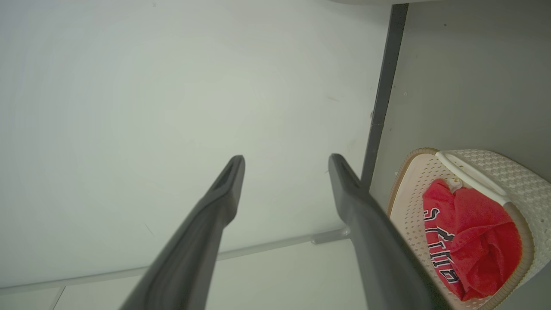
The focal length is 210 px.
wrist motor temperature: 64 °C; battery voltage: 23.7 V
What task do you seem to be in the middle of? It looks like a laundry task, perhaps handling clothing in a hamper, though the gripper isn't holding anything yet.
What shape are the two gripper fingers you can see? They are long and narrow, tapering toward rounded tips.
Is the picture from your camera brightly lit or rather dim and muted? Rather dim and muted
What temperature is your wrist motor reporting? My wrist motor is reporting 64 °C.
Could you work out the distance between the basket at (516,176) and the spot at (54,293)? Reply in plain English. About 131.2 centimeters apart.
